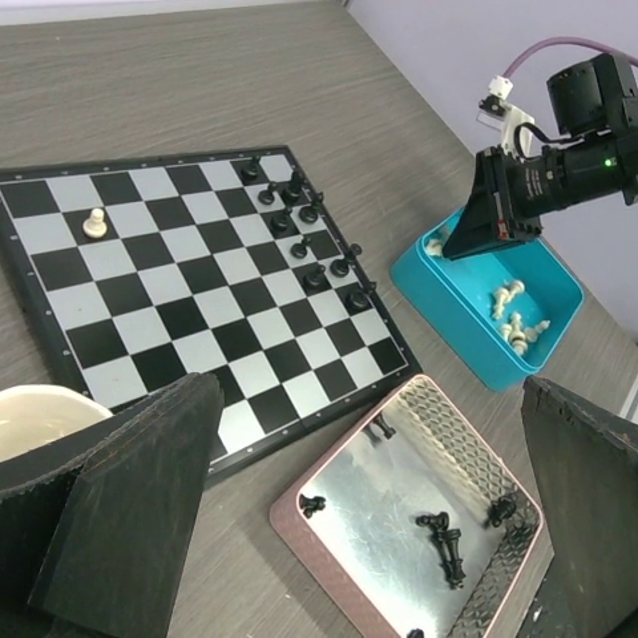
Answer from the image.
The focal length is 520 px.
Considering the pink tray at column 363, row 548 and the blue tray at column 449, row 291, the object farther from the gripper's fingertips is the blue tray.
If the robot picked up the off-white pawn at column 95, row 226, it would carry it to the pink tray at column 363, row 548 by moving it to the right in the frame.
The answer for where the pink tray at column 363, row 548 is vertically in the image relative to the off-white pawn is down.
